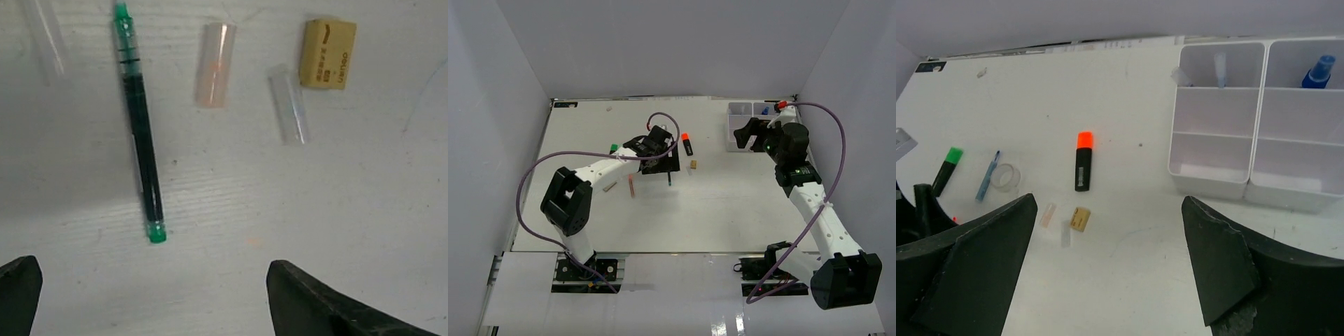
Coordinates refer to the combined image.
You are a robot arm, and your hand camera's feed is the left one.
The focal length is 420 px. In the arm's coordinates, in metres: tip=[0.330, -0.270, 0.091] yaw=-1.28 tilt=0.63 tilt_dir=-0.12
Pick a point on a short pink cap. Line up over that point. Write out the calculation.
Short pink cap: pixel (216, 63)
Spot straight below the gripper: (116, 207)
Error right in the image ~ 0.052 m
Error up in the image ~ 0.072 m
Image right, in the arm's axes = (cos(yaw), sin(yaw)) = (cos(-1.28), sin(-1.28)) = (0.287, -0.958)
Image up, in the arm's axes = (-sin(yaw), cos(yaw)) = (0.958, 0.287)
Move = error right * image right + error up * image up = 0.052 * (0.287, -0.958) + 0.072 * (0.958, 0.287) = (0.084, -0.029) m
Target = tip + move = (0.330, -0.270) + (0.084, -0.029) = (0.414, -0.299) m
Distance to move = sqrt(0.084**2 + (-0.029)**2) = 0.089 m
Already lined up (within 0.02 m)? 0.089 >= 0.02, so no
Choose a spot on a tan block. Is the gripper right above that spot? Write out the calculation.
Tan block: pixel (328, 53)
Spot straight below the gripper: (116, 207)
Error right in the image ~ 0.107 m
Error up in the image ~ 0.078 m
Image right, in the arm's axes = (cos(yaw), sin(yaw)) = (cos(-1.28), sin(-1.28)) = (0.287, -0.958)
Image up, in the arm's axes = (-sin(yaw), cos(yaw)) = (0.958, 0.287)
Move = error right * image right + error up * image up = 0.107 * (0.287, -0.958) + 0.078 * (0.958, 0.287) = (0.105, -0.080) m
Target = tip + move = (0.330, -0.270) + (0.105, -0.080) = (0.435, -0.350) m
Distance to move = sqrt(0.105**2 + (-0.080)**2) = 0.132 m
Lined up (within 0.02 m)? 0.132 >= 0.02, so no
